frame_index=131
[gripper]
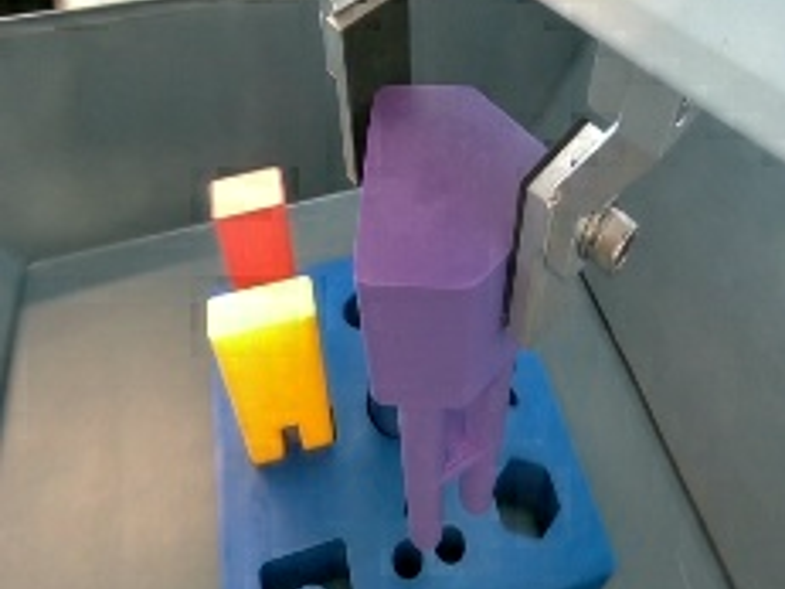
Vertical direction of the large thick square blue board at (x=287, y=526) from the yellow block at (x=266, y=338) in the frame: down
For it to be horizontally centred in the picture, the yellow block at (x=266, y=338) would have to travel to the right.
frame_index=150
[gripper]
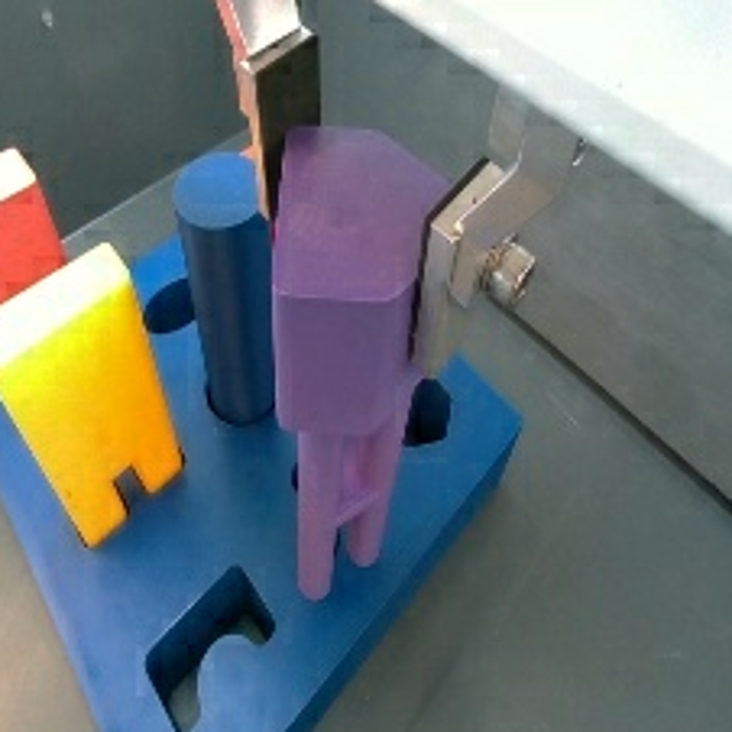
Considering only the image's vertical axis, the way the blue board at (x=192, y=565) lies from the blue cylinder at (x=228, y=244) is down.
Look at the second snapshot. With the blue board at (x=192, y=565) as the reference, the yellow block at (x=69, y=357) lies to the left in the picture.
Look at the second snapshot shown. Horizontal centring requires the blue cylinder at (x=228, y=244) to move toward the right.
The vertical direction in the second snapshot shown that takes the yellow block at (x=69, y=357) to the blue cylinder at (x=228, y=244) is up.
